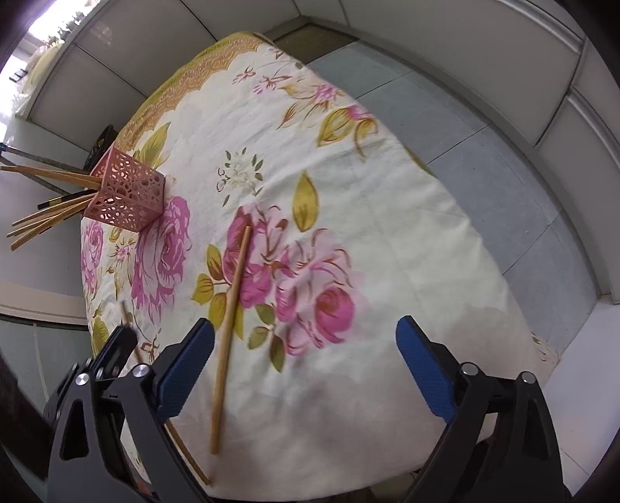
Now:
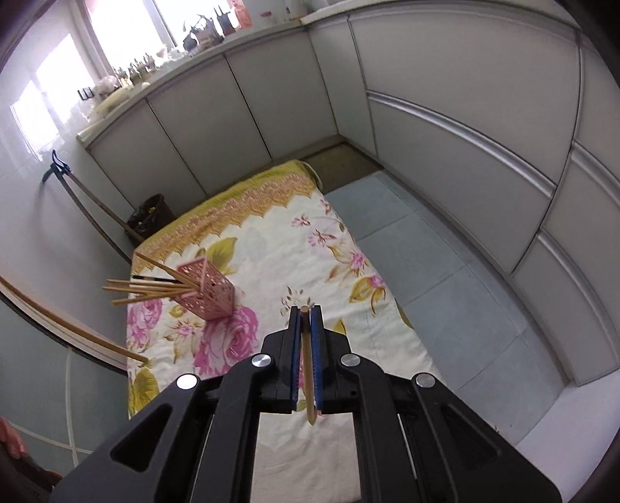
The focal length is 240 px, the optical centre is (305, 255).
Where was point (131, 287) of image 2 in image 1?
[32, 221]
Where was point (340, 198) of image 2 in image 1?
hidden
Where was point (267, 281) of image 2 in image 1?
[200, 153]
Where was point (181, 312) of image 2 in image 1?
[118, 233]
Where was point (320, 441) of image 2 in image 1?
[296, 399]
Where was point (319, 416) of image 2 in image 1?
[289, 356]
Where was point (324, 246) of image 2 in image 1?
[274, 89]
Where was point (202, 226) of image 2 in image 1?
[138, 128]
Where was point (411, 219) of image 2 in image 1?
[400, 83]
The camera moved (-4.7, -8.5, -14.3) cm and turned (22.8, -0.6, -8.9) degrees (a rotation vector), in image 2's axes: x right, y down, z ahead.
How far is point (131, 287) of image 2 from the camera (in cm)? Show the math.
Same point in image 1: (32, 221)
Lens distortion: too large to triangulate
Estimated depth: about 30.0 cm
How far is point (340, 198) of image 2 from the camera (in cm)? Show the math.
Same point in image 1: hidden, so can't triangulate
Estimated depth: about 100.6 cm
